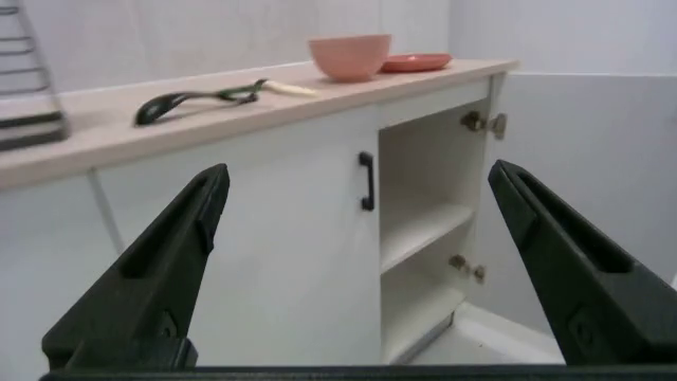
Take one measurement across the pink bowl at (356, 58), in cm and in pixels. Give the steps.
True size ~ 12.9 cm
Endpoints: (313, 58), (386, 58)
Size in pixels = 386 - 313 = 73 px
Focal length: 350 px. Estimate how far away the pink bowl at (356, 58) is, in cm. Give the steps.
Distance from the camera = focal length * true size / size in pixels = 350 * 12.9 / 73 = 61.8 cm
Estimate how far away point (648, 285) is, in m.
0.074
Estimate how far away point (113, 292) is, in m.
0.074
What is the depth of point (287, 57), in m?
1.098
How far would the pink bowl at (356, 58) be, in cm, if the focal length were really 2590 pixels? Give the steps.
Distance from the camera = focal length * true size / size in pixels = 2590 * 12.9 / 73 = 457.7 cm
